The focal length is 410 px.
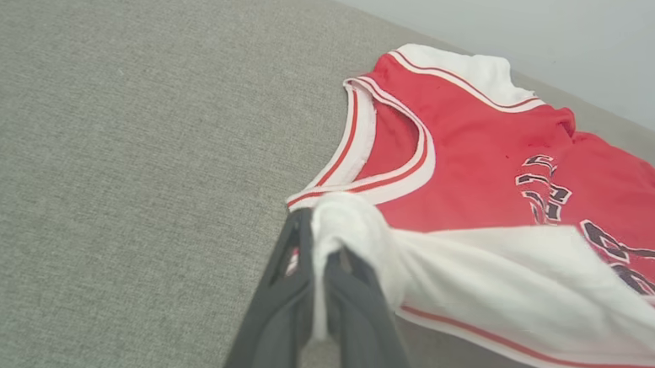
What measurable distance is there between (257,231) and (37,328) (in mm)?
113

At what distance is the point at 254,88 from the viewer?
31.8cm

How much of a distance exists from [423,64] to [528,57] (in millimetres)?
385

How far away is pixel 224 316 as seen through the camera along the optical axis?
211 mm

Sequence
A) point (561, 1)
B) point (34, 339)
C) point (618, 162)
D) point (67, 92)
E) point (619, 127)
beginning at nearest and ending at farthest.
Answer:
point (34, 339), point (67, 92), point (618, 162), point (619, 127), point (561, 1)

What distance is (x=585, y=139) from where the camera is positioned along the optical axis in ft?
1.326

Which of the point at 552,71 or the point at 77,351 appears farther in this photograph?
the point at 552,71

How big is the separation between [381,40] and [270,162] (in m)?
0.234

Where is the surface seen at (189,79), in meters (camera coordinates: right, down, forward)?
(-0.101, -0.077, 0.304)

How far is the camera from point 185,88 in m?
0.299

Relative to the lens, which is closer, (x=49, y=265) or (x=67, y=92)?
(x=49, y=265)

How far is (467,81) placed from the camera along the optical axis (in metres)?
0.392

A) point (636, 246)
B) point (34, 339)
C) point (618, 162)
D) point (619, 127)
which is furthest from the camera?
point (619, 127)

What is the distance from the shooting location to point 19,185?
0.222 metres

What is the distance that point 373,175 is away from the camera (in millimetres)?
289

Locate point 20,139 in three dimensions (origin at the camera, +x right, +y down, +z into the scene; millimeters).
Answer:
(-177, -26, 239)

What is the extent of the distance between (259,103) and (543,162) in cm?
24.1

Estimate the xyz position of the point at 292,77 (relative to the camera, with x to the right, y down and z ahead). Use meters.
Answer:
(-0.029, -0.089, 0.342)

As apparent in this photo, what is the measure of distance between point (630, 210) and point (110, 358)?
408 millimetres

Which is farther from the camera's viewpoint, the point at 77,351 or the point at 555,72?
the point at 555,72

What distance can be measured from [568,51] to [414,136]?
19.73 inches

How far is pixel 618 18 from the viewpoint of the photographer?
0.608 meters

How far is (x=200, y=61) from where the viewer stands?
12.70 inches
